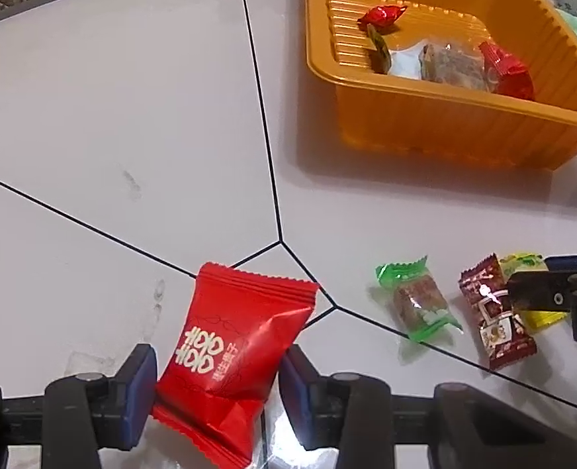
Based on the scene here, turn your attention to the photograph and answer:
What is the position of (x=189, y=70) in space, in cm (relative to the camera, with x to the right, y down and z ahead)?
(-6.8, -11.6, 33.0)

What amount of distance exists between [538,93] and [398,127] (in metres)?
0.160

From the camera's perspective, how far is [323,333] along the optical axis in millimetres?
223

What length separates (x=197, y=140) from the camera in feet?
0.943

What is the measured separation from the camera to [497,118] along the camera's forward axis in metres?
0.259

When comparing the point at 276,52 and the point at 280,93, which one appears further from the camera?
the point at 276,52

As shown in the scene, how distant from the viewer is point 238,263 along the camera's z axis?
0.788 ft

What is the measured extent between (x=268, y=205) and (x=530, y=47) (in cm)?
27.5

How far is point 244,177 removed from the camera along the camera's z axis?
0.274 meters

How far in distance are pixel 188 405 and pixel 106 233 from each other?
131mm

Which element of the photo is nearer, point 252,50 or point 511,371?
point 511,371

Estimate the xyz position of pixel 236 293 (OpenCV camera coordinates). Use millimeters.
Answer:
(-16, 18, 151)

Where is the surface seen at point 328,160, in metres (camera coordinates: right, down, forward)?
(0.024, -0.043, 0.289)

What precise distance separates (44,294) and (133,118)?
0.431ft

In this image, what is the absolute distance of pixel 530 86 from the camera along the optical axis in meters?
0.307

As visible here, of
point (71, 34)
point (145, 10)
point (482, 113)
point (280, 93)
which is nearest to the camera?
point (482, 113)

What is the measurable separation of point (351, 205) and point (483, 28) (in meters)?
0.288

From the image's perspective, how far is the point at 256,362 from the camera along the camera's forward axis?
0.140m

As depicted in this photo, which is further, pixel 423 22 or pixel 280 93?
pixel 423 22

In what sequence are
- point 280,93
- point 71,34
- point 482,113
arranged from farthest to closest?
point 71,34 → point 280,93 → point 482,113

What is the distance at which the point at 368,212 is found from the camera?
0.882ft

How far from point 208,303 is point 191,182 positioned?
0.130 metres

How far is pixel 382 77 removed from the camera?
0.772ft
